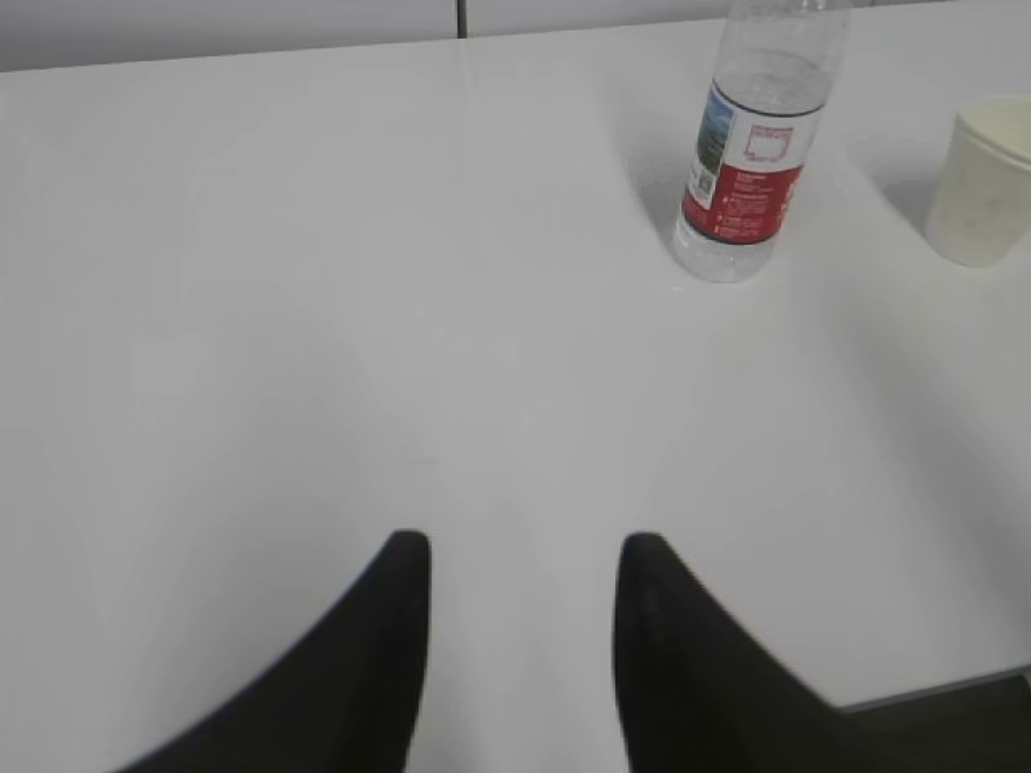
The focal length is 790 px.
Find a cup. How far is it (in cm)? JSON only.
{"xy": [983, 181], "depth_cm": 46.3}
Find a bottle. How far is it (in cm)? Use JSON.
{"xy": [754, 152], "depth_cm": 41.5}
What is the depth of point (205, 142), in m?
0.581
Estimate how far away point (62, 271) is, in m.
0.491
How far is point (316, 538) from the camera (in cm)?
37.2
